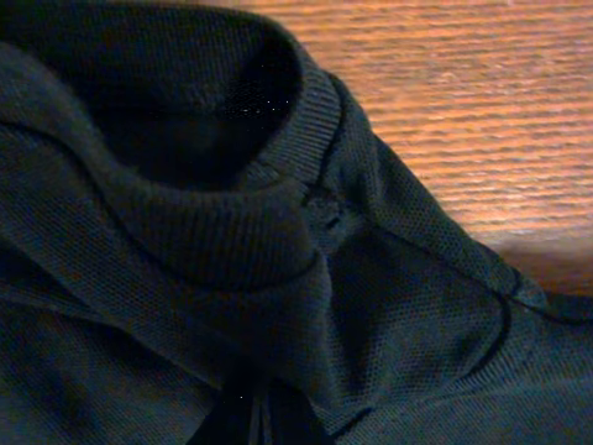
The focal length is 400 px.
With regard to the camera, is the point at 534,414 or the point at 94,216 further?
the point at 534,414

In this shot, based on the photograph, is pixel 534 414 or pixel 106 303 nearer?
pixel 106 303

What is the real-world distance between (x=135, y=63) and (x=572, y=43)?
0.326 feet

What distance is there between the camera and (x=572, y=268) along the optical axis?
10.3 cm

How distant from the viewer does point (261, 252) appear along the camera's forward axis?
8.2 centimetres

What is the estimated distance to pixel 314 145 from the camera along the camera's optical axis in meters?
0.089

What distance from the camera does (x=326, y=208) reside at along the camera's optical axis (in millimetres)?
92

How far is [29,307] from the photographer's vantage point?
0.092 m

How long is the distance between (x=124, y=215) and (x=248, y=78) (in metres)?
0.040

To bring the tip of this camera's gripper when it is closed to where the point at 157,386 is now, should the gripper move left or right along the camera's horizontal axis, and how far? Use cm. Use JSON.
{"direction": "left", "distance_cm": 2.6}

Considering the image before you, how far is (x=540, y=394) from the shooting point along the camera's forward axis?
0.342 feet

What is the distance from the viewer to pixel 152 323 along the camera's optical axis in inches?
3.39

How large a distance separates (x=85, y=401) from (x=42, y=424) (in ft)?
0.044

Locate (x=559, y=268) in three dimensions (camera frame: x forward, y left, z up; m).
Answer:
(0.103, -0.064, -0.011)

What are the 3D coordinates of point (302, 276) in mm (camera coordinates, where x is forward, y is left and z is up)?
(85, -1, -11)

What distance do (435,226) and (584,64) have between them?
51 mm

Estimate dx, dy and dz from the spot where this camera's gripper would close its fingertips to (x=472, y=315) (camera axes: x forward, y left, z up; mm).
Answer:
(1, -49, 12)

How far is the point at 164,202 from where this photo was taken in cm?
7.8

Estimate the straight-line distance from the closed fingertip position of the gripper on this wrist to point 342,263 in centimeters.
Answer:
3.1

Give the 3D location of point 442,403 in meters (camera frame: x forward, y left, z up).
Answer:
(0.102, -0.036, -0.045)

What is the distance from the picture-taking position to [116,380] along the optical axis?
95mm

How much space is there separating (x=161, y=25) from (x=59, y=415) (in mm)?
96

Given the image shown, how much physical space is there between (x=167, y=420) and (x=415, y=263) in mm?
72
